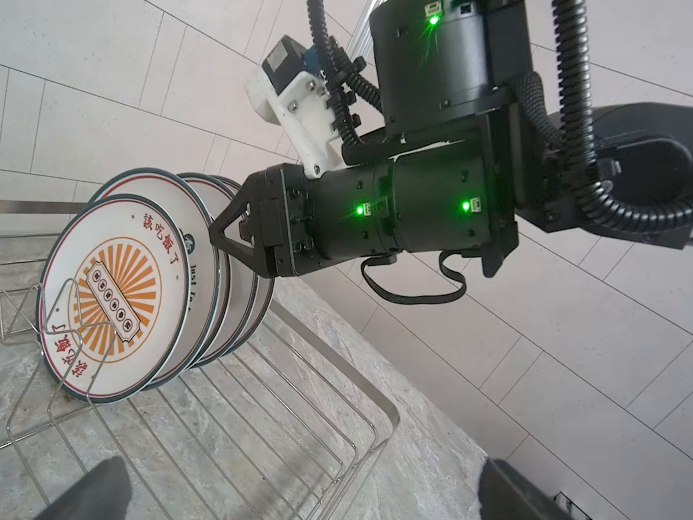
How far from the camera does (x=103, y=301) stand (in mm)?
330

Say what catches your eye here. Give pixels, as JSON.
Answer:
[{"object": "silver wire dish rack", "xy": [248, 430]}]

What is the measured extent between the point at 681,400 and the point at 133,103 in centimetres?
89.2

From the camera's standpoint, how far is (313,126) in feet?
0.830

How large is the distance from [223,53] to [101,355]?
48.6 centimetres

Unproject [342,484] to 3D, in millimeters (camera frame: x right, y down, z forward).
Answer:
(-7, 232, 408)

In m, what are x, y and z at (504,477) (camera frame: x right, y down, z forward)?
(0.035, 0.046, 0.088)

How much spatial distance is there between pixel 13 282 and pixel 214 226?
12.06 inches

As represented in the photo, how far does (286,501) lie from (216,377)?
0.160m

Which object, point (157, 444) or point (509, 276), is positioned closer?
point (157, 444)

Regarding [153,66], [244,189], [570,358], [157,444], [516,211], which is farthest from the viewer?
[570,358]

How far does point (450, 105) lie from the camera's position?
0.187 meters

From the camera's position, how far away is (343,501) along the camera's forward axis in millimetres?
398

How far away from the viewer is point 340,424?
1.628 feet

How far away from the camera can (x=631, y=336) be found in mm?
608

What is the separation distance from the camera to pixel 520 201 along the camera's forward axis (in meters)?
0.192

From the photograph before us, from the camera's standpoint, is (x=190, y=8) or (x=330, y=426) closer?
(x=330, y=426)

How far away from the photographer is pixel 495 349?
2.289ft
